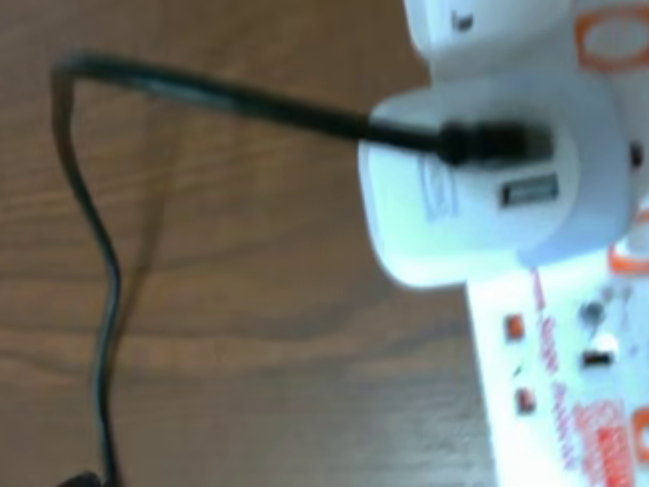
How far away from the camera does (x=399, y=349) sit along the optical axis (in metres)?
0.231

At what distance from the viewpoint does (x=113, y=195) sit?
11.45 inches

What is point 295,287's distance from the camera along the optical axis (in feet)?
0.821

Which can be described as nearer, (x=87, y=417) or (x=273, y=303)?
(x=273, y=303)

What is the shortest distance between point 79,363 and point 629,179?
0.259 metres

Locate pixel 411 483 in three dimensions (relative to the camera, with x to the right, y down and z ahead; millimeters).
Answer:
(32, 89, 234)

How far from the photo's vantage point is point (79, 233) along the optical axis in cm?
30.3

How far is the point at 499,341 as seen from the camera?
0.186 m

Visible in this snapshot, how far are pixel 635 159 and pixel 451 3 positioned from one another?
6.6 cm

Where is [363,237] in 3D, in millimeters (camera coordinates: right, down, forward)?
(15, -2, 234)

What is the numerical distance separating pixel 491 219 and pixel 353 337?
10.2 cm

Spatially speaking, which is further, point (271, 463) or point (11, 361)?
point (11, 361)

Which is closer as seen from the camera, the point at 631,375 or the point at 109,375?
the point at 631,375

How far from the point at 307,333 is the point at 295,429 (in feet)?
0.132

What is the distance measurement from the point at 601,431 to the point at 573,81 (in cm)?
9.7

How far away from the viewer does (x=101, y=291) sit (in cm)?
30.1

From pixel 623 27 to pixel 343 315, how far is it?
13.4 cm

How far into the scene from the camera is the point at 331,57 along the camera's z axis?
0.233m

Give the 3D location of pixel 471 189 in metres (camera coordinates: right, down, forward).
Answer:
(0.035, -0.013, 0.152)

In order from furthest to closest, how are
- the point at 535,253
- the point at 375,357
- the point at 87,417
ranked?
the point at 87,417 > the point at 375,357 > the point at 535,253

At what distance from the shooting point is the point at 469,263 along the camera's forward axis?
15.6cm

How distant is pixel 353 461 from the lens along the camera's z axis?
24.5 cm

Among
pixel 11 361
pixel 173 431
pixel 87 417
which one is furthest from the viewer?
pixel 11 361
